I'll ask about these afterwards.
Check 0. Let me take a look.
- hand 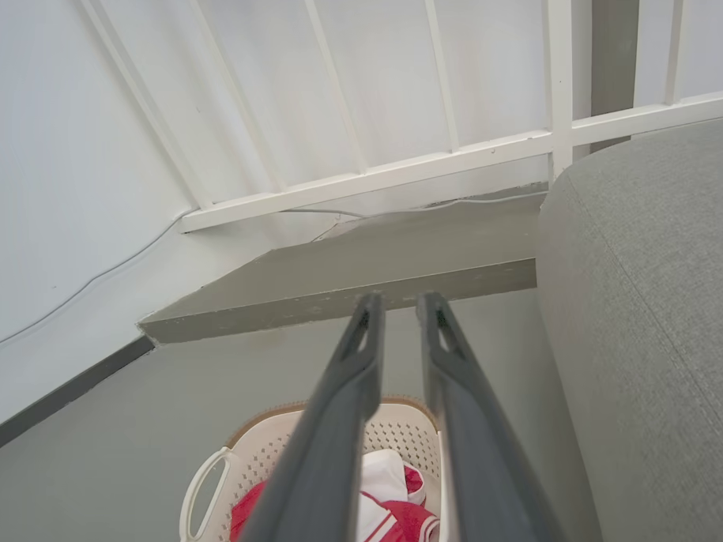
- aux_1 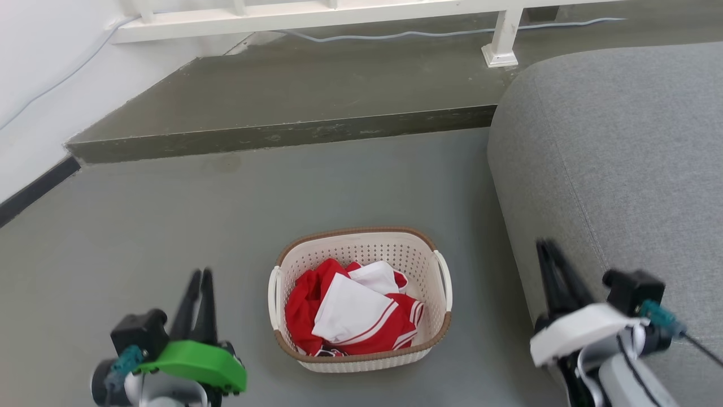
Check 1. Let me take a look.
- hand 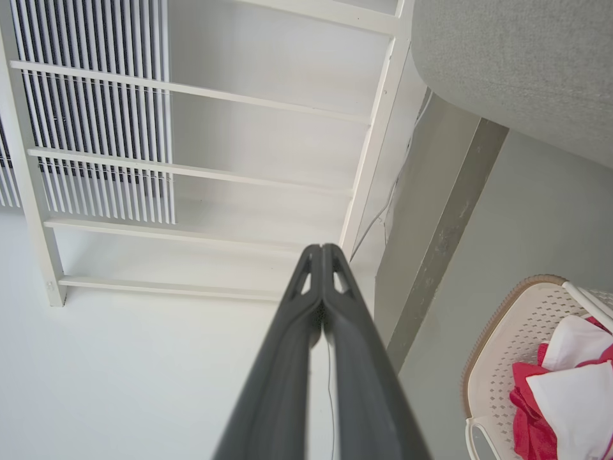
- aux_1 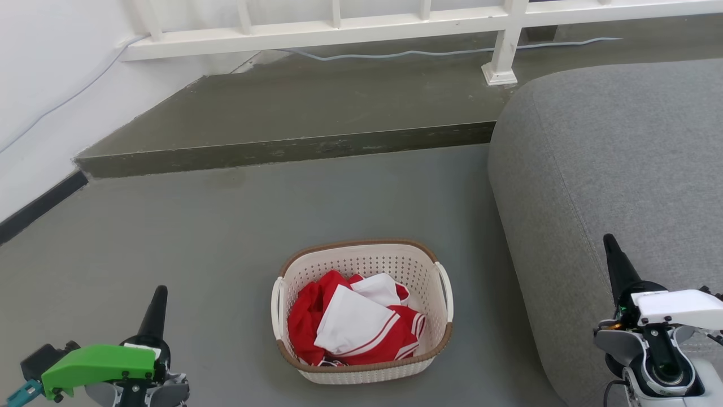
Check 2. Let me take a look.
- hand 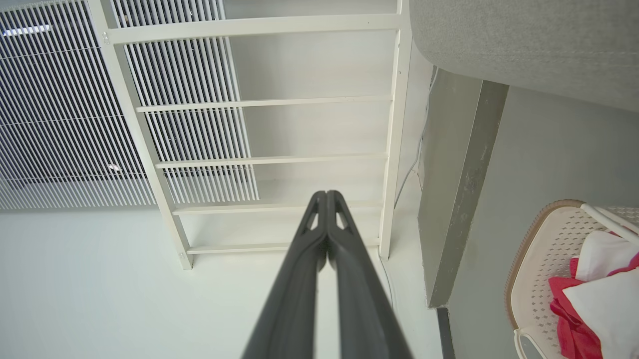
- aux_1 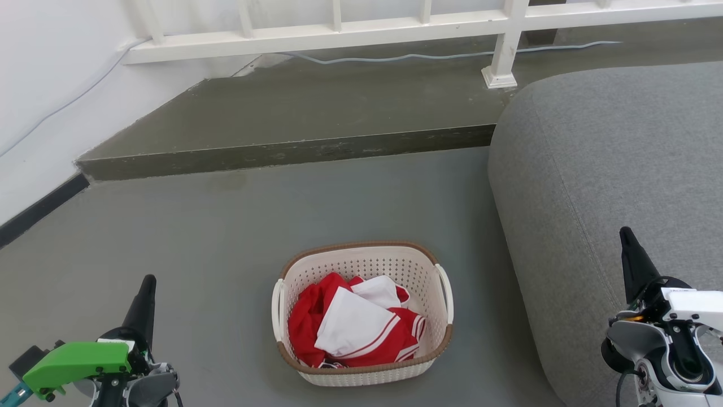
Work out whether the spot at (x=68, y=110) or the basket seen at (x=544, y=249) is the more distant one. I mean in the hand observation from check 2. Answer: The spot at (x=68, y=110)
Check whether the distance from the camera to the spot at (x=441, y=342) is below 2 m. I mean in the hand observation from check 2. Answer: Yes
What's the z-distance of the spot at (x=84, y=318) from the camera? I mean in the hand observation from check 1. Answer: ~0.941 m
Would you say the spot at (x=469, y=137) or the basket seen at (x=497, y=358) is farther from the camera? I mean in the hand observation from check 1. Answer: The spot at (x=469, y=137)
